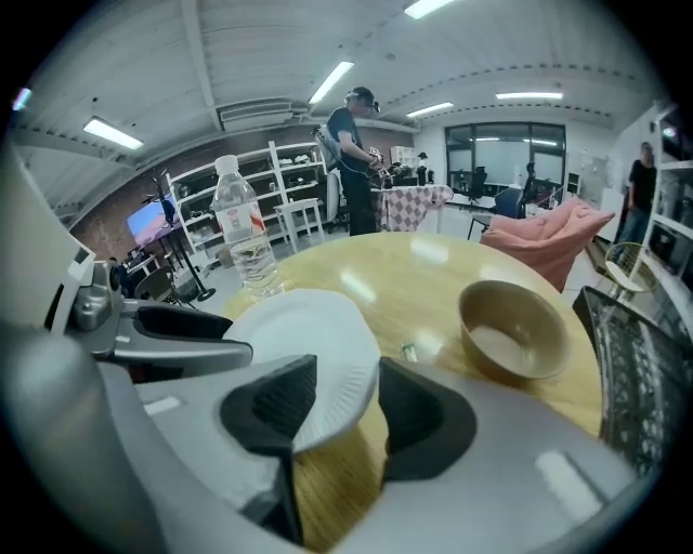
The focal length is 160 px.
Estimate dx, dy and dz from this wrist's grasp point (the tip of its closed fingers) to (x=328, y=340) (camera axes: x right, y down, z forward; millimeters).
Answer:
(-8, -3, 14)

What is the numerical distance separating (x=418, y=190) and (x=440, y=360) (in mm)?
1534

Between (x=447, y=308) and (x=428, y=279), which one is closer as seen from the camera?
(x=447, y=308)

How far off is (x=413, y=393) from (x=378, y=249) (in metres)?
0.327

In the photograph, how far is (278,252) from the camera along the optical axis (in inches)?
107.37

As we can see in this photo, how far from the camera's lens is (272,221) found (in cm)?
329.3

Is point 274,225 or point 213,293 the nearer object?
point 213,293

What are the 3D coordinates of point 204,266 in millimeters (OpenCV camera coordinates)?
(-2775, -171, 2514)

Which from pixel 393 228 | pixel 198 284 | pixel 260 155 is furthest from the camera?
pixel 260 155

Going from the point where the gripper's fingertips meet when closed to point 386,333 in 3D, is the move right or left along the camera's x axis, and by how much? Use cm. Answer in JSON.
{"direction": "right", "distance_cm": 4.9}

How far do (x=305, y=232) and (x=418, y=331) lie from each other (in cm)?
366.6

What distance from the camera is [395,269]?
0.286 metres

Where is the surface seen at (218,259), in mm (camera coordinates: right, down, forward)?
(-2459, -311, 2577)

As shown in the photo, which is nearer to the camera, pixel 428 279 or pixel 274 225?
pixel 428 279

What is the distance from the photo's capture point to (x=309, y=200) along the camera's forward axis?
2.527 metres

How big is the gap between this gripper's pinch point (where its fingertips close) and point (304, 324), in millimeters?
40

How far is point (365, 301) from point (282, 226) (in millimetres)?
3277

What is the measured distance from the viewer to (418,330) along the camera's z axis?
170 millimetres

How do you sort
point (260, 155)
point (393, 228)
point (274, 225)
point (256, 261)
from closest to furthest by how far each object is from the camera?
point (256, 261) < point (393, 228) < point (260, 155) < point (274, 225)

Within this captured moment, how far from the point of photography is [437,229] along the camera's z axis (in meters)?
1.666

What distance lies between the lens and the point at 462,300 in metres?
0.135

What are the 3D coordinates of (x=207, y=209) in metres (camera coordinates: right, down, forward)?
(-2.623, -1.234, 2.329)

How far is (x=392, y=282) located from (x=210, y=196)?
11.959 feet

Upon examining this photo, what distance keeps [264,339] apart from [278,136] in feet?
13.891

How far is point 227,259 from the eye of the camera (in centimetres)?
254.5

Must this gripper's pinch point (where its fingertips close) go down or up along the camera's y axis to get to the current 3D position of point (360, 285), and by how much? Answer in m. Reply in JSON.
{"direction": "up", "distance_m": 0.037}

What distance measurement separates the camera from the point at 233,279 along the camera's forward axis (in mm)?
2124
